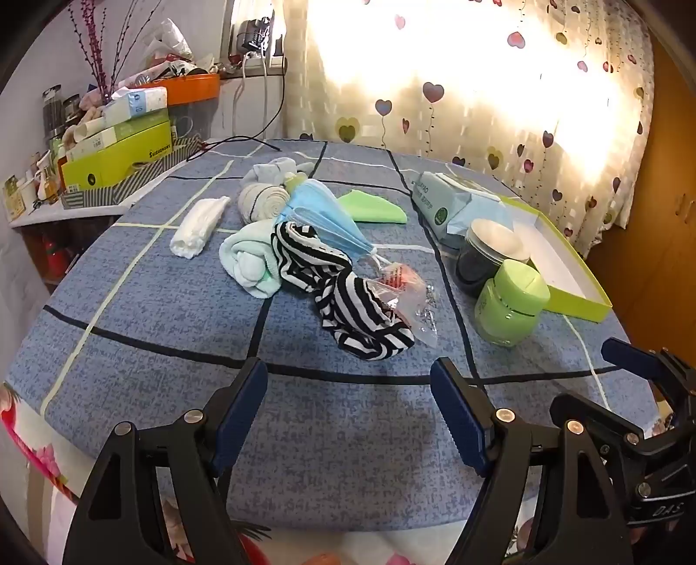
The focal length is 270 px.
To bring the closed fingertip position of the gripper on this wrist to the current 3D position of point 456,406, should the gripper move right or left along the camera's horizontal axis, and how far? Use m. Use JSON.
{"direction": "right", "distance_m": 0.040}

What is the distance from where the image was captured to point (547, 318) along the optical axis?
9.40 inches

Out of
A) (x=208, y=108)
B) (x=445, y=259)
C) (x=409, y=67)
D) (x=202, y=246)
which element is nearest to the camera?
(x=202, y=246)

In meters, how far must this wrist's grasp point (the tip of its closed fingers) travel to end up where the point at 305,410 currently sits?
0.046

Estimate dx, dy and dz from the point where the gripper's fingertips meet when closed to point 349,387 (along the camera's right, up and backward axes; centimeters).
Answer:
(0.2, -2.6, -3.3)

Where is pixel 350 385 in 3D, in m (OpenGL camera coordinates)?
(0.003, -0.060, -0.164)

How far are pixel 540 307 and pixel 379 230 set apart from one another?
200mm

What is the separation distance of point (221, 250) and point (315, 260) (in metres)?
0.090

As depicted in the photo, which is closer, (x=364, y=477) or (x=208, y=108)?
(x=364, y=477)

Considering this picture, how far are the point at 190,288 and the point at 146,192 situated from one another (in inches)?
12.72

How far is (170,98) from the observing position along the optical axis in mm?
408

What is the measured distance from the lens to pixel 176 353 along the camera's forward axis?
0.158 m

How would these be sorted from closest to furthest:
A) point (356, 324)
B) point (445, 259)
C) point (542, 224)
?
1. point (356, 324)
2. point (445, 259)
3. point (542, 224)

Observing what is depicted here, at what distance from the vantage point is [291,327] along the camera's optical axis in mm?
191

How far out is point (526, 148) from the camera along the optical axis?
0.631 metres

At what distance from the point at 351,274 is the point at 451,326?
4.19 inches

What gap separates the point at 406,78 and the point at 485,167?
0.378 m

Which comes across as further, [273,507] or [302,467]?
[302,467]

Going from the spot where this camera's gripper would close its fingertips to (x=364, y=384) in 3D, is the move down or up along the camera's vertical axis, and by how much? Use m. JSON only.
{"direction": "down", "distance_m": 0.026}

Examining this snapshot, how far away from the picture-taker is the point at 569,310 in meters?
0.241

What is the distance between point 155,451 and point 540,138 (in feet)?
3.600

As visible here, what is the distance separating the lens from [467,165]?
0.703 meters

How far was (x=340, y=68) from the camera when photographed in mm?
510

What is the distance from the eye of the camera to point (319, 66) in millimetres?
506

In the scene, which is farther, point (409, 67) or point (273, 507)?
point (409, 67)

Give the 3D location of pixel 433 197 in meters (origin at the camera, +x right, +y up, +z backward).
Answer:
(0.116, 0.125, -0.327)

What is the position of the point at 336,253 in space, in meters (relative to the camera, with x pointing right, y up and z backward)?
(-0.006, 0.024, -0.167)
